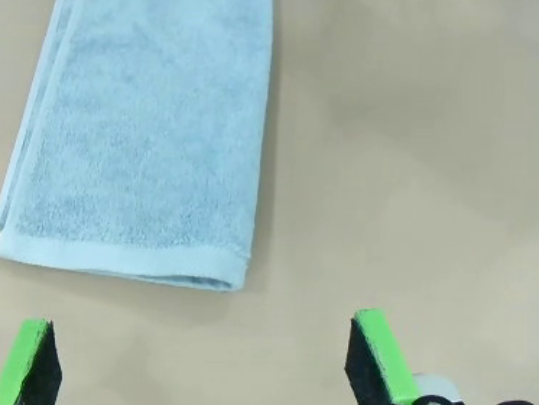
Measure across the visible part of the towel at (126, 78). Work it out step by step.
True span ≈ 17.7 cm
Edges: (38, 66), (268, 99)
Apparent span = sqrt((268 - 38)^2 + (99 - 66)^2) = 232 px
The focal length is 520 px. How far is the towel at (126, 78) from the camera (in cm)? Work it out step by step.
Distance = focal length * true span / apparent span = 520 * 17.7 / 232 = 39.7 cm
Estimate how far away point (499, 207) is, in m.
0.339
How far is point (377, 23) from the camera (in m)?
0.401
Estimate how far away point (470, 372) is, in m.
0.295
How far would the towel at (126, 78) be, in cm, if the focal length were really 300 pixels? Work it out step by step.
Distance = focal length * true span / apparent span = 300 * 17.7 / 232 = 22.9 cm
